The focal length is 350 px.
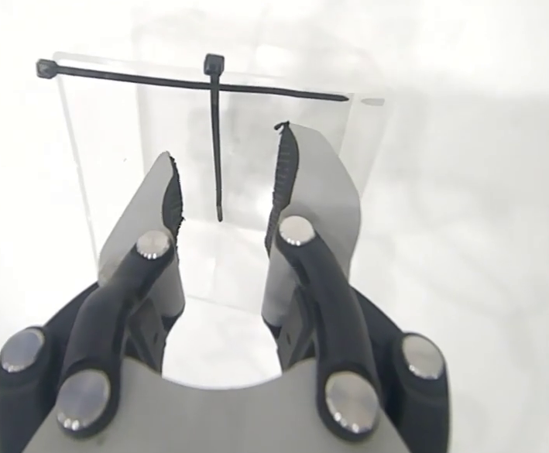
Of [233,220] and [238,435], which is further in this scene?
[233,220]

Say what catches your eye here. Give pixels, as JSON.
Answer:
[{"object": "clear plastic block", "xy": [225, 173]}]

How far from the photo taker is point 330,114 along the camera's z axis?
0.405 ft

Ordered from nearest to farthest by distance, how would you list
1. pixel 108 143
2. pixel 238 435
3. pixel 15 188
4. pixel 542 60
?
1. pixel 238 435
2. pixel 542 60
3. pixel 108 143
4. pixel 15 188

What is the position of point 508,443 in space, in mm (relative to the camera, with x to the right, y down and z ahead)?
(131, 118, 239)

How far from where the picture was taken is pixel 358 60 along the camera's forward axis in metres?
0.109

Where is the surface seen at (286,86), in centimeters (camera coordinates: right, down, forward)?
(0.4, -5.2, 11.9)

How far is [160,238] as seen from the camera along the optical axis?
80mm

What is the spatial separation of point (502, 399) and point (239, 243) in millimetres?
163

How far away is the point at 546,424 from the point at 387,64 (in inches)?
8.49

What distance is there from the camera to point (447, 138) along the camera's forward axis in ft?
0.406

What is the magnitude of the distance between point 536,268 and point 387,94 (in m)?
0.099

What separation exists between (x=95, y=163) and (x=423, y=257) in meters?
0.157

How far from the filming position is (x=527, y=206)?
13.8 centimetres

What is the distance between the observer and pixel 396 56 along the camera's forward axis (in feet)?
0.350

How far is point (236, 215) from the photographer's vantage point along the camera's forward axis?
0.165 meters

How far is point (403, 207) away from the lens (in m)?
0.148

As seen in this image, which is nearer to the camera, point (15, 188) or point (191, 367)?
point (15, 188)
